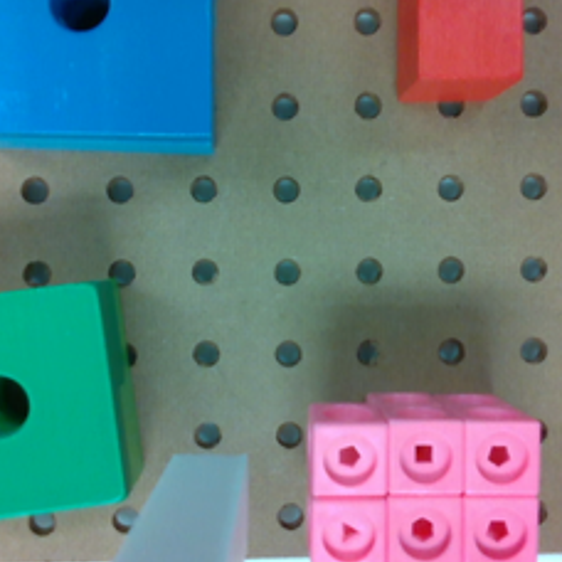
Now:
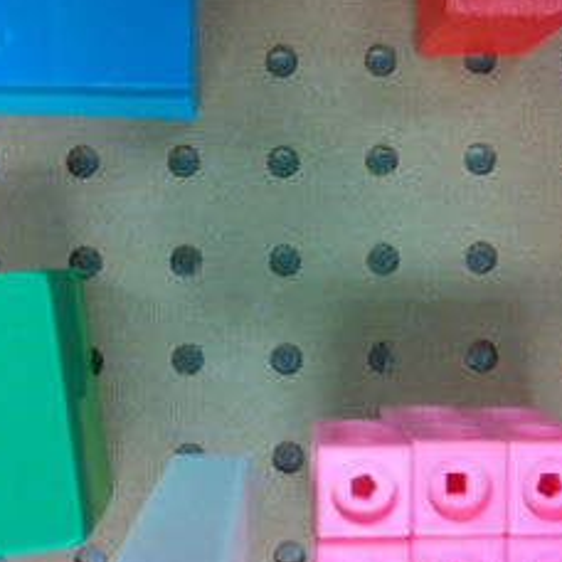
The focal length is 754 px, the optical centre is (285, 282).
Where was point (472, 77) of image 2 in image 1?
[444, 120]
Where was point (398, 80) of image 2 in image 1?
[382, 122]
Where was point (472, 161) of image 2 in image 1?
[443, 190]
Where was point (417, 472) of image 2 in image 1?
[392, 444]
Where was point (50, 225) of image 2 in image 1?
[93, 242]
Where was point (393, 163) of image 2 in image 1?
[378, 191]
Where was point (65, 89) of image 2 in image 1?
[110, 136]
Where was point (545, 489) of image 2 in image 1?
[496, 458]
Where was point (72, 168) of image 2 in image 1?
[111, 195]
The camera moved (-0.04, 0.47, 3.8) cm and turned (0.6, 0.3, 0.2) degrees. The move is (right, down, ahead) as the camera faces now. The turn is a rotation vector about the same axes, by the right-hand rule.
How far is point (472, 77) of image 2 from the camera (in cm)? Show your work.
Same point in image 1: (444, 120)
Lens distortion: small
With the camera's turn undone = (444, 120) rotated by (-0.6, -0.3, -0.2) degrees = (439, 128)
Parallax in y = 128 - 77 = 51 px
Pixels from centre = 128 - 282 = -154 px
Depth = (focal length * move down - pixels from centre * move ahead) / parallax = (754 * 0.47 - (-154) * 3.8) / 51 = (354.38 - (-585.2)) / 51 = 939.58 / 51 = 18.4 cm
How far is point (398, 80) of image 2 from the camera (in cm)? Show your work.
Same point in image 1: (382, 122)
Lens distortion: small
With the camera's turn undone = (382, 122) rotated by (-0.6, -0.3, -0.2) degrees = (377, 130)
Parallax in y = 130 - 80 = 50 px
Pixels from centre = 130 - 282 = -152 px
Depth = (focal length * move down - pixels from centre * move ahead) / parallax = (754 * 0.47 - (-152) * 3.8) / 50 = (354.38 - (-577.6)) / 50 = 931.98 / 50 = 18.6 cm
